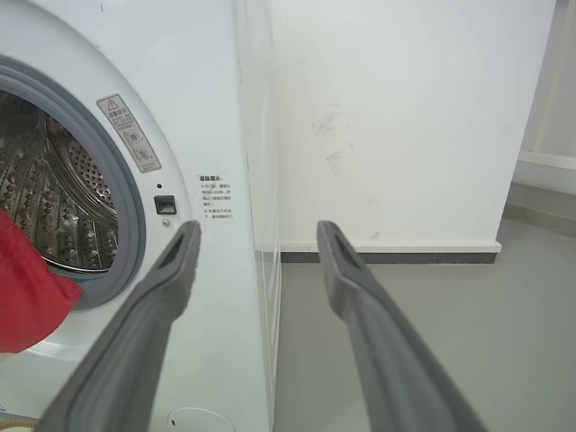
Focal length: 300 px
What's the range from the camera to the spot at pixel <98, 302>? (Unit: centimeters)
about 38.6 centimeters
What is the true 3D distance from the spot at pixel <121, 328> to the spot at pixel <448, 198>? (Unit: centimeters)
about 100.4 centimeters
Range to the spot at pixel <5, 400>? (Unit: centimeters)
about 49.3 centimeters
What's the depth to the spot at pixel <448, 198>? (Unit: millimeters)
about 926 millimeters
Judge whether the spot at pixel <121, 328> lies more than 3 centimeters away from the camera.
yes
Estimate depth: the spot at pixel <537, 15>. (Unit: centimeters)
about 72.0 centimeters
